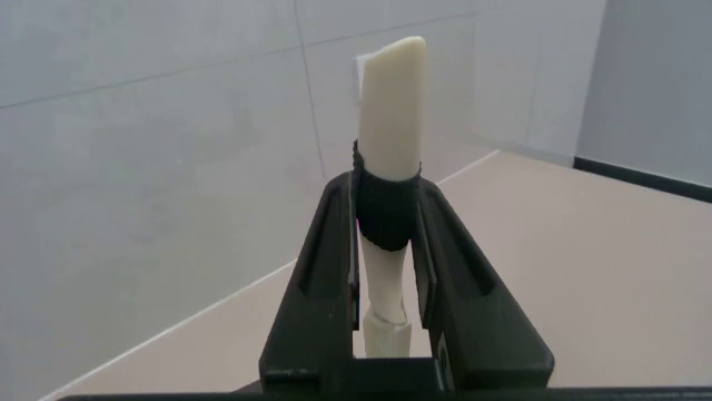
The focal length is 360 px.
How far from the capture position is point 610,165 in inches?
51.21

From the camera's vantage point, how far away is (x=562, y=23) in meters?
0.945

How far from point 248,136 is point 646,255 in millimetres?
662

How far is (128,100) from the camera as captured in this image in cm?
41.6

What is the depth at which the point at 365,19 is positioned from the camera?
1.881 ft

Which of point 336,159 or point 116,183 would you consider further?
point 336,159

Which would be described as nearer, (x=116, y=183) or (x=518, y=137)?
(x=116, y=183)

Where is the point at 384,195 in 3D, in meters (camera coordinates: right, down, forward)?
(0.008, -0.003, 0.096)

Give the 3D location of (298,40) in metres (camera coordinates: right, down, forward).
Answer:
(-0.079, -0.235, 0.518)

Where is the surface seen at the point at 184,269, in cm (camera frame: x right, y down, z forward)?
(-24.9, 9.2, 53.4)

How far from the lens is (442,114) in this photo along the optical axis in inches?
30.21

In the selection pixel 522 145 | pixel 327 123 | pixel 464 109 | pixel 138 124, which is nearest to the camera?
pixel 138 124

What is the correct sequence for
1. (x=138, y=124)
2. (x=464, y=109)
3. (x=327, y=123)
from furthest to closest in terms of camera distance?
(x=464, y=109)
(x=327, y=123)
(x=138, y=124)

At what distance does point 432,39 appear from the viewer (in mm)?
670

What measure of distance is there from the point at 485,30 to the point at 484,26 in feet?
0.037

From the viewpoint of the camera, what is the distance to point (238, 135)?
0.513 m

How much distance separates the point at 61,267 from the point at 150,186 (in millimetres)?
138

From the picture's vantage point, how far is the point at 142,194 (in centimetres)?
46.2

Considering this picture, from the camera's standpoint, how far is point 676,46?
1.062m

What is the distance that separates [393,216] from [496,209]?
2.249ft

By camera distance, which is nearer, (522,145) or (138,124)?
(138,124)

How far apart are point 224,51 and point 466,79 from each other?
0.518 m

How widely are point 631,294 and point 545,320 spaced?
0.489 ft
